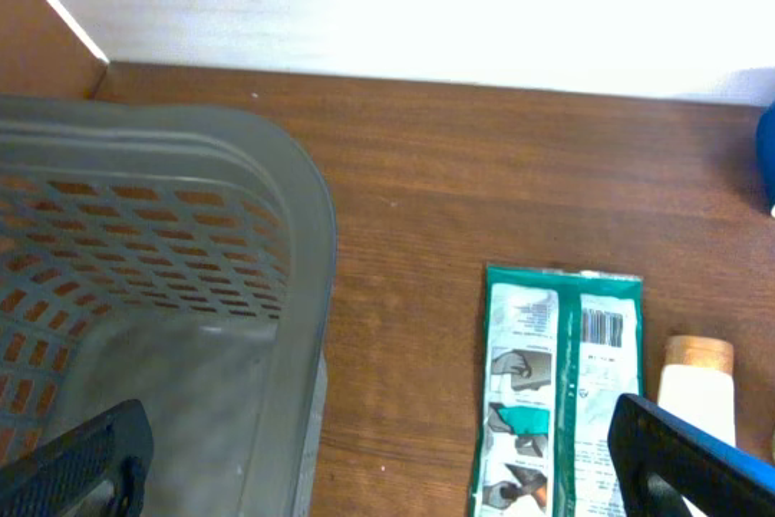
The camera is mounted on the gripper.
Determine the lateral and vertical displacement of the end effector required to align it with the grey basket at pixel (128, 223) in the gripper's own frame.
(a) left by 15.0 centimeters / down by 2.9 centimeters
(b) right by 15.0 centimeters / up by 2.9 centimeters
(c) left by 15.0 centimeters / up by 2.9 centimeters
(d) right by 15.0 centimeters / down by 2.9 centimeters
a
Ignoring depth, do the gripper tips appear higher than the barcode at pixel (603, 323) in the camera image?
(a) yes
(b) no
b
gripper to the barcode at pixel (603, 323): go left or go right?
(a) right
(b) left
a
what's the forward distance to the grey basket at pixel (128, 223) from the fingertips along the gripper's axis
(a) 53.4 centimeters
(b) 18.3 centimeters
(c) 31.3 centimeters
b
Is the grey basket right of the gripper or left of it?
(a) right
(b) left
b
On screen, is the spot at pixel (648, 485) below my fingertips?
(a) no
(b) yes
b
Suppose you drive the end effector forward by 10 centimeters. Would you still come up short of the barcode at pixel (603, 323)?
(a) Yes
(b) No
a
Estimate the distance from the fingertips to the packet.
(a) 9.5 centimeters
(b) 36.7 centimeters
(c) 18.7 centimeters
b
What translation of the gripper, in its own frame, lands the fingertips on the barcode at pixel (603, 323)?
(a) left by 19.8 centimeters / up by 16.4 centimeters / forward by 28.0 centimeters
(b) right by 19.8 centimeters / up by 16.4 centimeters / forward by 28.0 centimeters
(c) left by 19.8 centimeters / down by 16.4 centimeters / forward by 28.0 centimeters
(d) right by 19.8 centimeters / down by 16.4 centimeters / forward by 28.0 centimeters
d
